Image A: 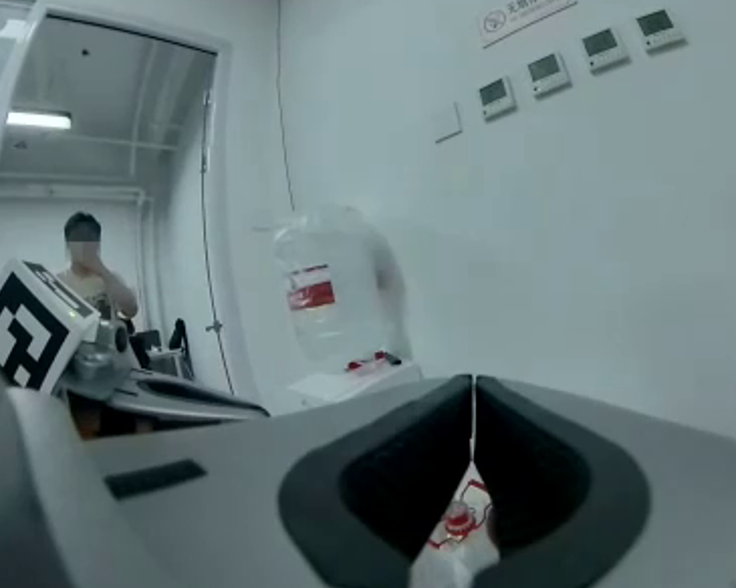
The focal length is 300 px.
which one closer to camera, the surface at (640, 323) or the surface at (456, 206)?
The surface at (640, 323).
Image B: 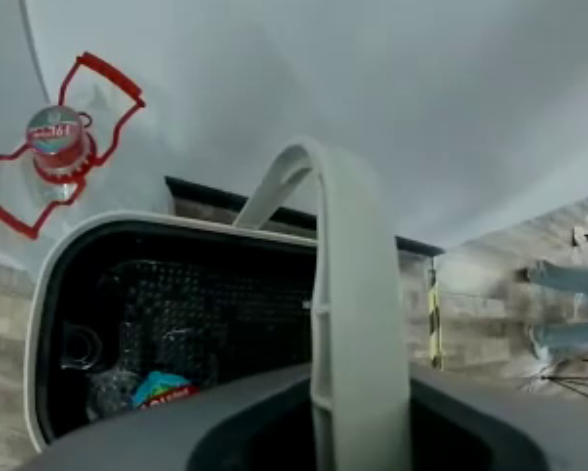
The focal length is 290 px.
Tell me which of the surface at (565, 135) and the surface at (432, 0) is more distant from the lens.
The surface at (565, 135).
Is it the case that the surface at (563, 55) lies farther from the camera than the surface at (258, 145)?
Nope.
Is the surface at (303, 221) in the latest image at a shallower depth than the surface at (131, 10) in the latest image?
Nope.
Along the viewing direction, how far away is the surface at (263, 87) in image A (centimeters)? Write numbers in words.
One hundred thirty-nine centimetres.
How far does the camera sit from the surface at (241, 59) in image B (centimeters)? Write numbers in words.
Thirty-seven centimetres.
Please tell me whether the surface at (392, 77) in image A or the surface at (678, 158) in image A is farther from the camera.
The surface at (392, 77) in image A.
